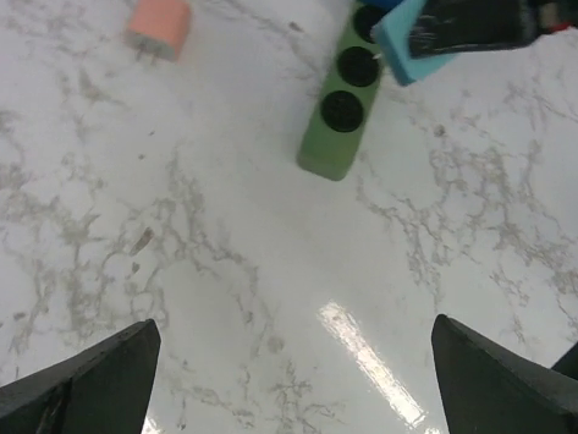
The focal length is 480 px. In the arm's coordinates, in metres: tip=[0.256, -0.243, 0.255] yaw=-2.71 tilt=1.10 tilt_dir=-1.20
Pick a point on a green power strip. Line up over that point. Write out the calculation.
Green power strip: at (331, 141)
Going straight down, the gripper lands at: (261, 360)
Offset right in the image ≈ 0.054 m
Offset up in the image ≈ 0.174 m
Image right, in the arm's axes = (cos(yaw), sin(yaw)) = (cos(-2.71), sin(-2.71)) = (-0.908, -0.418)
Image up, in the arm's axes = (-sin(yaw), cos(yaw)) = (0.418, -0.908)
Move = offset right × image right + offset up × image up = 0.054 × (-0.908, -0.418) + 0.174 × (0.418, -0.908) = (0.024, -0.181) m
Target = tip + move = (0.256, -0.243) + (0.024, -0.181) = (0.280, -0.424) m
Length of the move = √(0.024² + (-0.181)²) = 0.183 m
Lined up already (within 0.02 m)? 0.183 ≥ 0.02, so no
